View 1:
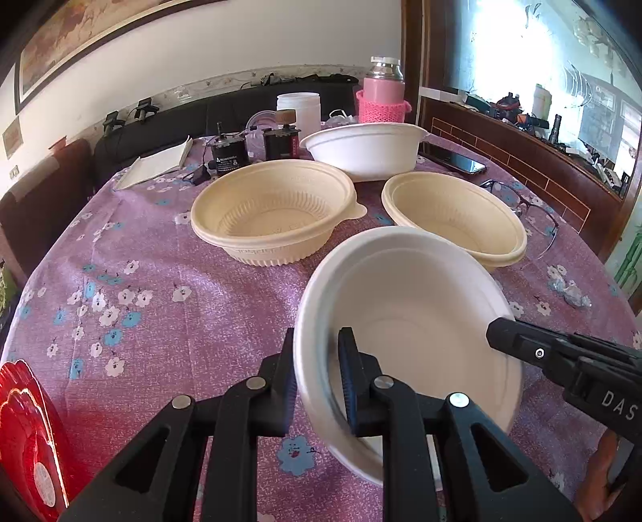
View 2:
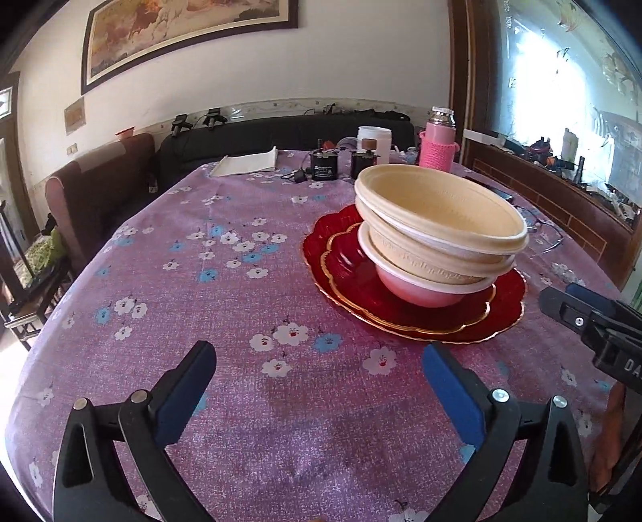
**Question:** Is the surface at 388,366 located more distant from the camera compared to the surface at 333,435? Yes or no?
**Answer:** Yes.

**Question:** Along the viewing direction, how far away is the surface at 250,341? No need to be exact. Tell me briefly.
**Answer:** Estimated at 18 centimetres.

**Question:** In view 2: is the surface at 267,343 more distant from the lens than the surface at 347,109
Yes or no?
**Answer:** No.

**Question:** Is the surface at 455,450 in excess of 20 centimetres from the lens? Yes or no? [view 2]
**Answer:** No.

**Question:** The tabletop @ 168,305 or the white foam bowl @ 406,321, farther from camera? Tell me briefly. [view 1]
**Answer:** The tabletop is the farther one.

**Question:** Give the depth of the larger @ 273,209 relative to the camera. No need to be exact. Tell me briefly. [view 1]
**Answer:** I'd say 26 centimetres.

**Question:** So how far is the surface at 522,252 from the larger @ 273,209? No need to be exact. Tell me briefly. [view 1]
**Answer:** It's about 25 centimetres.

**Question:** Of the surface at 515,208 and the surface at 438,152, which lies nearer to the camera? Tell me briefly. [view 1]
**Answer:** The surface at 515,208, it seems.

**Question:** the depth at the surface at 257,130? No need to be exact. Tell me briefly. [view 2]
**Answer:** Around 136 centimetres.

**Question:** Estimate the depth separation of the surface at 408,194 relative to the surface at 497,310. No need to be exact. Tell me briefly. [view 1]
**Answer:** I'd say 11 centimetres.

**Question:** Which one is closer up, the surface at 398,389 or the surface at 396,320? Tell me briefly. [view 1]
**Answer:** I'd say the surface at 398,389.

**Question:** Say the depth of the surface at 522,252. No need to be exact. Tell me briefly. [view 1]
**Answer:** Maybe 15 centimetres.

